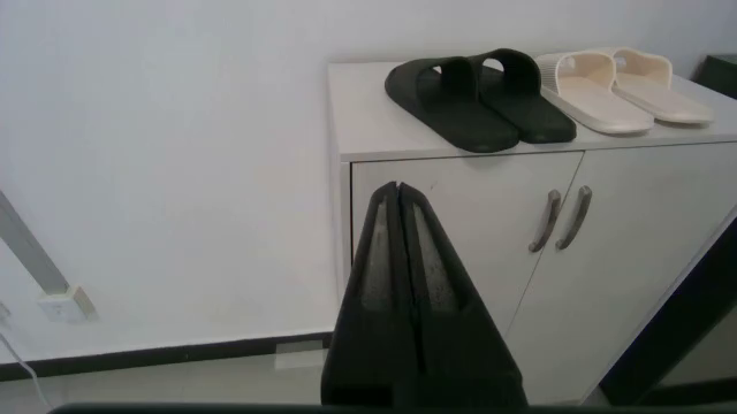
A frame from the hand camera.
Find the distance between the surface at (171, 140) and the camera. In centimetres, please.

The depth is 53.3 centimetres.

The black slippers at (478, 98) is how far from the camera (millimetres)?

Looks like 355 millimetres.

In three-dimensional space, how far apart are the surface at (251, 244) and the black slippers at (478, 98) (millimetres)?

About 469 millimetres, straight-line.

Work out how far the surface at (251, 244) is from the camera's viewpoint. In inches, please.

It's roughly 26.2 inches from the lens.

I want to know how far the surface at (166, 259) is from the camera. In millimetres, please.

Roughly 657 millimetres from the viewpoint.

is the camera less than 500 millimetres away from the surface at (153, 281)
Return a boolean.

False

